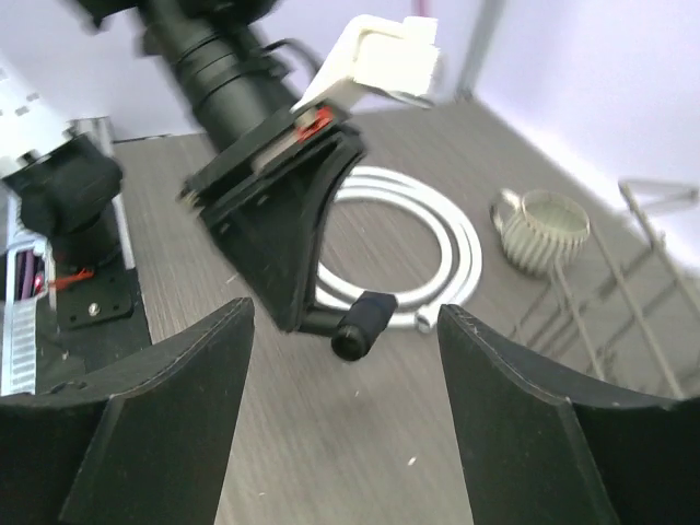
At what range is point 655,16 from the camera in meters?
0.597

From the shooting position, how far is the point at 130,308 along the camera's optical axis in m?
0.448

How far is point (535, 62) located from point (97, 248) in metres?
0.784

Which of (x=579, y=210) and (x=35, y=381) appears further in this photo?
(x=579, y=210)

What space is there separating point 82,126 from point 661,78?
86.9cm

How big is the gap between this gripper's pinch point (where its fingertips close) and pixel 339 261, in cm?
38.7

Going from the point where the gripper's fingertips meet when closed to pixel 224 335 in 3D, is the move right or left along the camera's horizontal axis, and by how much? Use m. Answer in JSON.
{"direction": "left", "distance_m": 0.032}

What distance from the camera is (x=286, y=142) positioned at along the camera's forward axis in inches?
8.35

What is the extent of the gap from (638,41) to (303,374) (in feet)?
2.203

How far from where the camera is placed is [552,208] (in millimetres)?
566

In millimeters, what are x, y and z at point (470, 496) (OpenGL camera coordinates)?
(31, -60, -110)

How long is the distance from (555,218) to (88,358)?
0.569m

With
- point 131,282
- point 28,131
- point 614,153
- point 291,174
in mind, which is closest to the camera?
point 291,174

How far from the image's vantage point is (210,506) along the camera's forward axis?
0.353ft

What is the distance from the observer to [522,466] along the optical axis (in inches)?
3.00

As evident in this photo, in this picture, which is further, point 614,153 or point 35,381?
point 614,153

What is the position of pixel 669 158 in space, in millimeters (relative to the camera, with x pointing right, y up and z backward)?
(470, 154, -626)

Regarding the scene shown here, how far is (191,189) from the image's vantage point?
0.760 feet

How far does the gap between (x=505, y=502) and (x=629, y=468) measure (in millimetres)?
40

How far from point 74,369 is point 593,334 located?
0.560m

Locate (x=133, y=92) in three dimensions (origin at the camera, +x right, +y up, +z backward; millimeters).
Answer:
(-348, 271, -679)

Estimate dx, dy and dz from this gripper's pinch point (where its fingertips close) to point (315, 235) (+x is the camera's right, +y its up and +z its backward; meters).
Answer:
(-0.018, 0.033, -0.098)

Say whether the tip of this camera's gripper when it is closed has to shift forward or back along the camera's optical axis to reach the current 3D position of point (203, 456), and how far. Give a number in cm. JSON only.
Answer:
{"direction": "back", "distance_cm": 4.7}

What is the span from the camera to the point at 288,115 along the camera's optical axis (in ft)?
0.692

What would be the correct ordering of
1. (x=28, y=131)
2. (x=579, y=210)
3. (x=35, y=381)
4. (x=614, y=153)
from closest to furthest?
(x=28, y=131), (x=35, y=381), (x=579, y=210), (x=614, y=153)

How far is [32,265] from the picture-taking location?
47.8cm

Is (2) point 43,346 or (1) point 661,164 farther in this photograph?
(1) point 661,164
